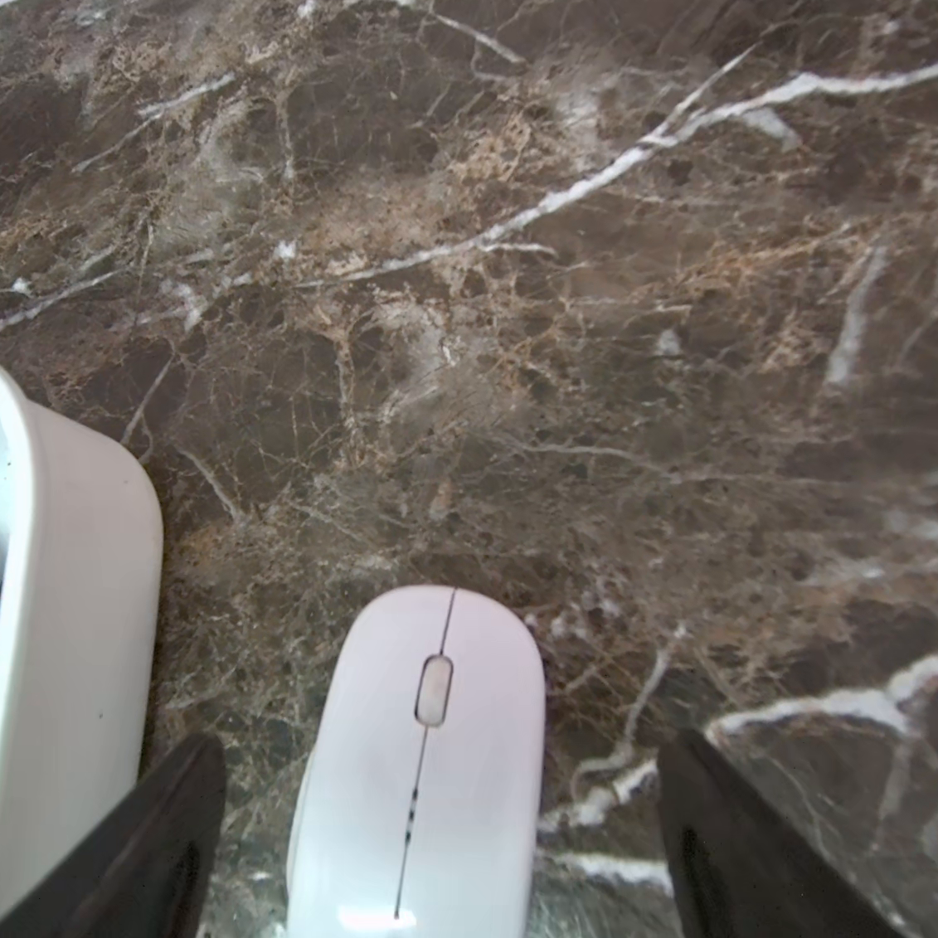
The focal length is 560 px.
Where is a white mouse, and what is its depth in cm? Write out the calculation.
Position in the image: (413, 838)
Edge pixels: (310, 759), (540, 782)
Size in pixels = √((540 − 310)² + (782 − 759)²) = 231 px
Actual size ≈ 5.8 cm
Distance = focal length × actual size ÷ size in pixels = 560 × 5.8 ÷ 231 = 14.1 cm
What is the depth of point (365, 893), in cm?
12.8
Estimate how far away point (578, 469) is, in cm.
17.0
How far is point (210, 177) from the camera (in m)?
0.228
